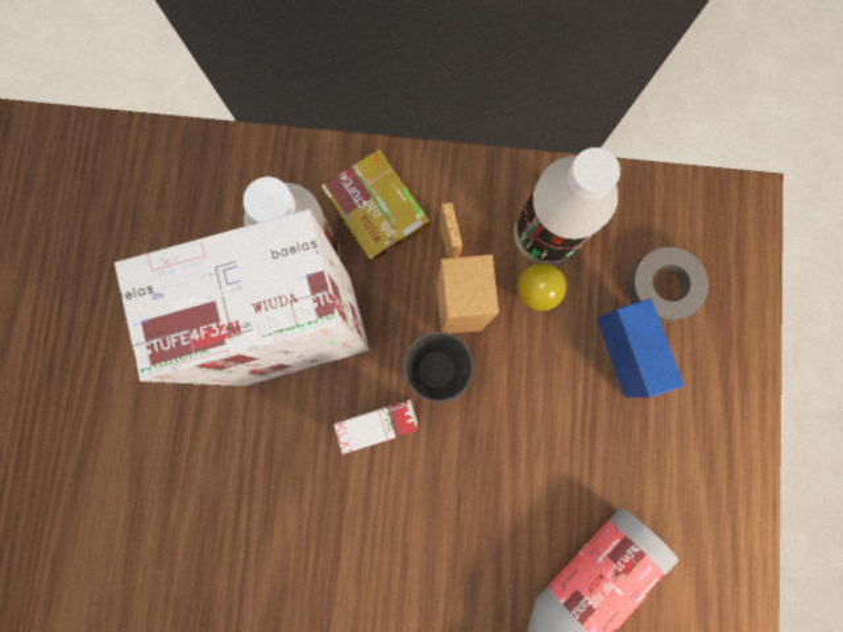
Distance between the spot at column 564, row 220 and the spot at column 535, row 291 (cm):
8 cm
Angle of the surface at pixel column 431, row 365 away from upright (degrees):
90°
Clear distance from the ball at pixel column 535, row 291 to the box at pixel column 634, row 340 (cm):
4 cm
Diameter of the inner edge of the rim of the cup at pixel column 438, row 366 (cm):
5 cm
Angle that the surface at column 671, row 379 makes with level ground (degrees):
0°
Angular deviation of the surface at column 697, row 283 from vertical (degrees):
88°
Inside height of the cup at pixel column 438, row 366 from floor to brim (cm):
6 cm
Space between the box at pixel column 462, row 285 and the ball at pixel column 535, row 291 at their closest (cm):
3 cm
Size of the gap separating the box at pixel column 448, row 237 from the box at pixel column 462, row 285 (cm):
2 cm
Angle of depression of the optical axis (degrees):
82°
